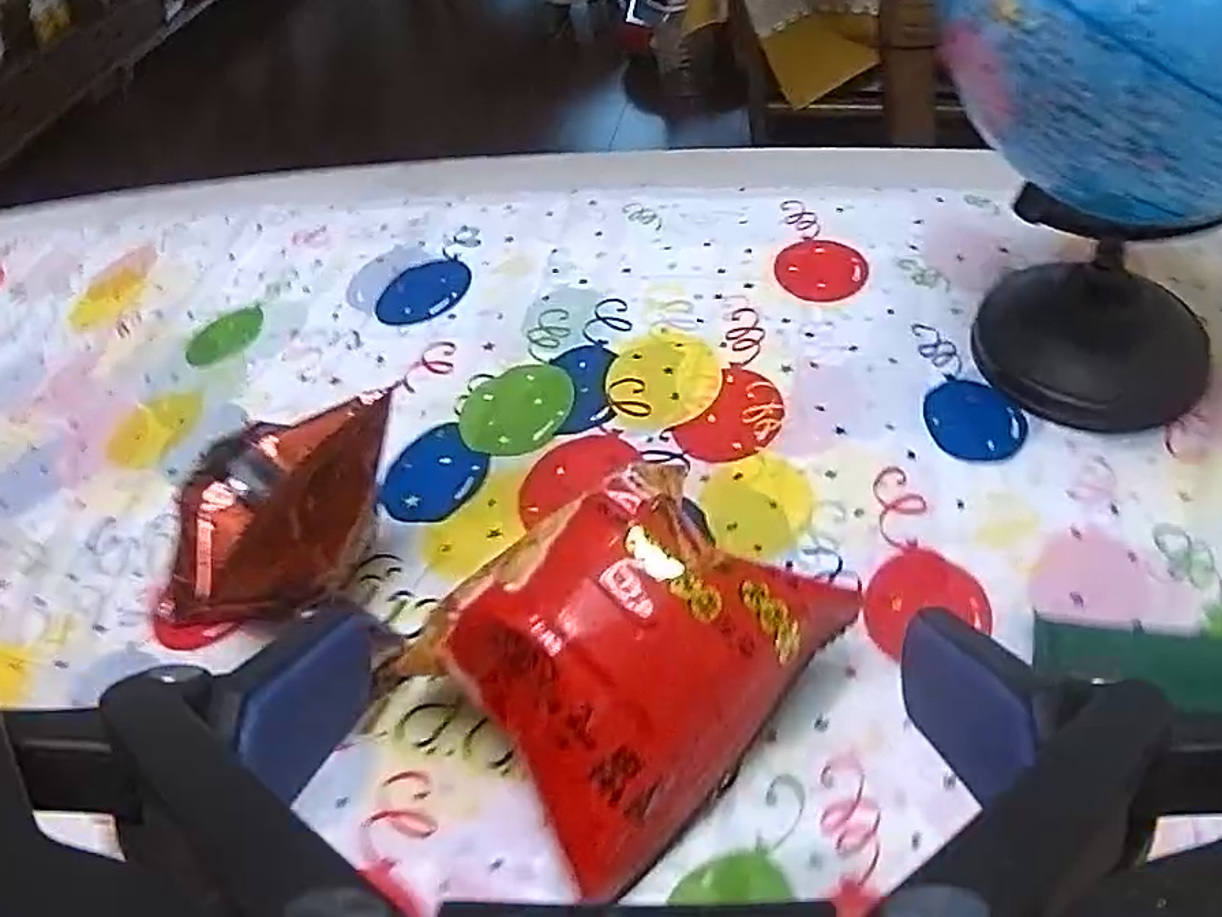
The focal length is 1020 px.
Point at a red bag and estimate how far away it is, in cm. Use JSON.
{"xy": [628, 652], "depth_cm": 22.6}
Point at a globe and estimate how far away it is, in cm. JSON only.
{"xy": [1150, 37], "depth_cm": 23.2}
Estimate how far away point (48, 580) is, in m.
0.329
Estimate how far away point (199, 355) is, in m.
0.431
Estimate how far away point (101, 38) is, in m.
2.675
